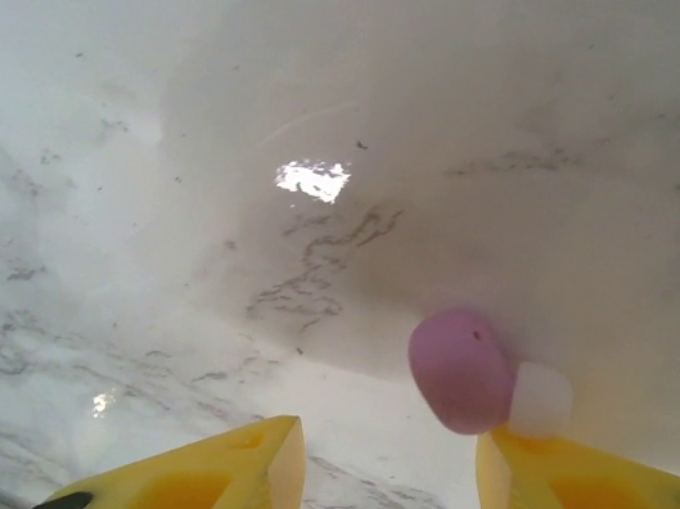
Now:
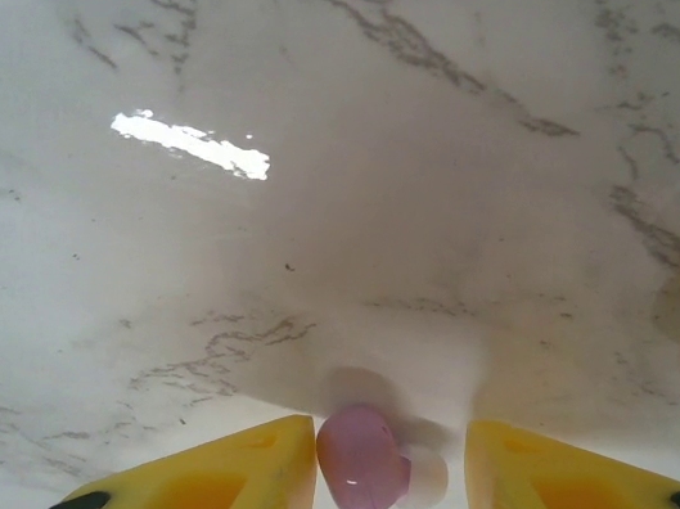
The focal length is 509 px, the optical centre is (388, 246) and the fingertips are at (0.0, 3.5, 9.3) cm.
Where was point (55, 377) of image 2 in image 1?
[188, 313]
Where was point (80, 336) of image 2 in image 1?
[198, 265]
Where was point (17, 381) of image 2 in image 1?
[162, 321]
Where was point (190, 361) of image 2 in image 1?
[293, 279]
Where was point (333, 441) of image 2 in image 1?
[425, 350]
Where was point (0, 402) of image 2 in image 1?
[155, 345]
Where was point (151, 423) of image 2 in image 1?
[273, 356]
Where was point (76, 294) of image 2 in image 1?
[186, 220]
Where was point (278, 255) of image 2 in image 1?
[348, 132]
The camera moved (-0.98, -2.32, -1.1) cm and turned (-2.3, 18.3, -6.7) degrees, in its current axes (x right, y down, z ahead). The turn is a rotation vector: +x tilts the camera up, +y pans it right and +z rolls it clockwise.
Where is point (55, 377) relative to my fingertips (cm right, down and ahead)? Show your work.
Match in image 1: (188, 313)
Lens distortion: small
Corrected for the turn = (188, 313) rotated by (2.3, -18.3, 6.7) degrees = (-41, 265)
Shift in y = 265 - 377 = -112 px
Pixels from centre = 265 - 246 = 19 px
Depth = (focal length · move down - pixels from centre · move ahead) / shift = (509 · (-2.32) - 19 · (-1.1)) / (-112) = (-1180.88 - (-20.9)) / (-112) = -1159.98 / (-112) = 10.4 cm
Right of the camera = (x - centre x) · depth / focal length = (55 - 388) · 10.4 / 509 = -6.8 cm
Down from the camera = (y - centre y) · depth / focal length = (377 - 246) · 10.4 / 509 = 2.7 cm
From the fingertips = (right, down, depth) - fingertips = (-6.8, 2.7, 10.4) - (0.0, 3.5, 9.3) = (-6.8, -0.8, 1.1) cm
If I closed now, would that point be between the fingertips? no
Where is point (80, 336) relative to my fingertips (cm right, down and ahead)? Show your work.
Match in image 1: (198, 265)
Lens distortion: small
Corrected for the turn = (198, 265) rotated by (2.3, -18.3, 6.7) degrees = (-20, 209)
Shift in y = 209 - 336 = -127 px
Pixels from centre = 209 - 246 = -37 px
Depth = (focal length · move down - pixels from centre · move ahead) / shift = (509 · (-2.32) - (-37) · (-1.1)) / (-127) = (-1180.88 - 40.7) / (-127) = -1221.58 / (-127) = 9.6 cm
Right of the camera = (x - centre x) · depth / focal length = (80 - 388) · 9.6 / 509 = -5.8 cm
Down from the camera = (y - centre y) · depth / focal length = (336 - 246) · 9.6 / 509 = 1.7 cm
From the fingertips = (right, down, depth) - fingertips = (-5.8, 1.7, 9.6) - (0.0, 3.5, 9.3) = (-5.8, -1.8, 0.3) cm
If I closed now, would that point be between the fingertips? no
